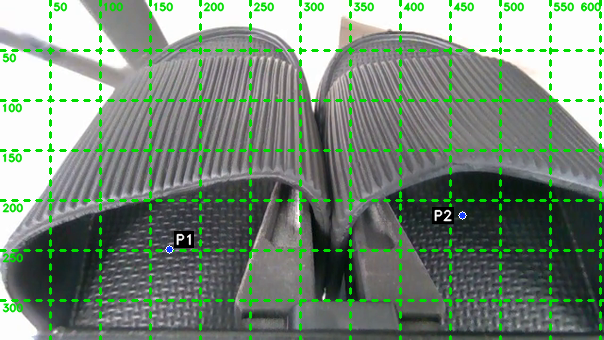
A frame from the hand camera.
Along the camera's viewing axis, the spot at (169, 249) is 10.1 cm out.
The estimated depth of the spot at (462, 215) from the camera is 10.8 cm.
